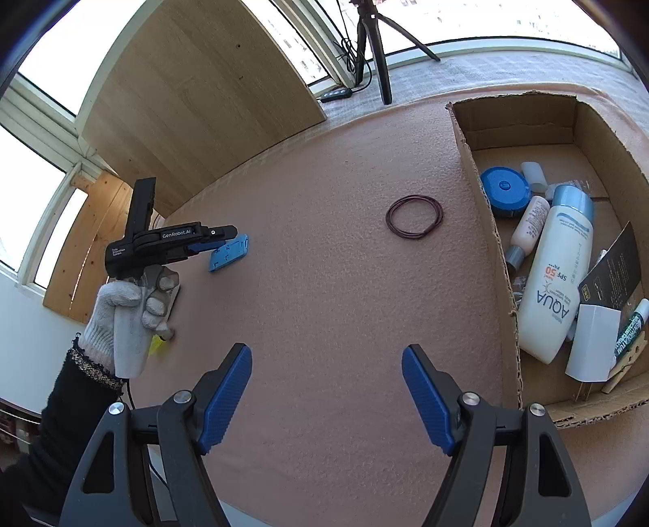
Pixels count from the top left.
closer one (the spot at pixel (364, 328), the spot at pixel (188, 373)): The spot at pixel (364, 328)
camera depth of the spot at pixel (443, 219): 20.1 cm
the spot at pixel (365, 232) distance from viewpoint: 23.9 cm
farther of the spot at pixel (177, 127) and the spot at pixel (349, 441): The spot at pixel (177, 127)
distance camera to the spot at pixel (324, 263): 25.0 cm
